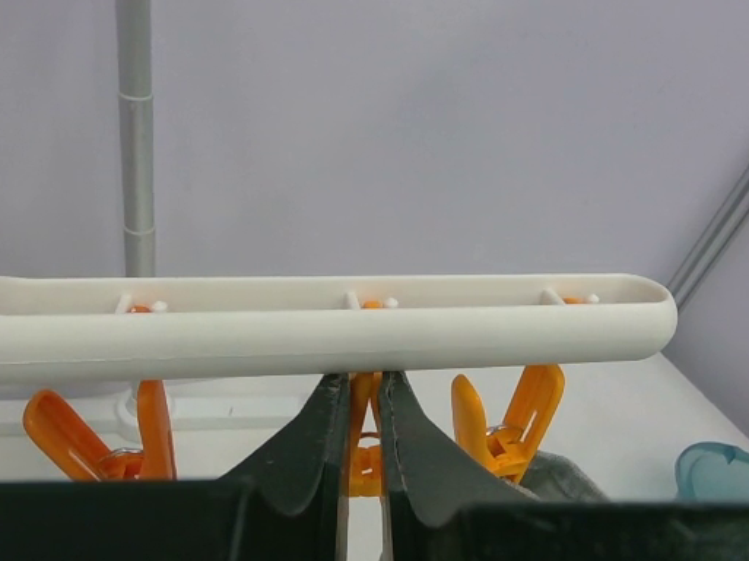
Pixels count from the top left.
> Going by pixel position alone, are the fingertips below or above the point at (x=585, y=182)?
below
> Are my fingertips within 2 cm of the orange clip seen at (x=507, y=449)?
nope
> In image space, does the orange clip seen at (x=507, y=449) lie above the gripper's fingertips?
nope
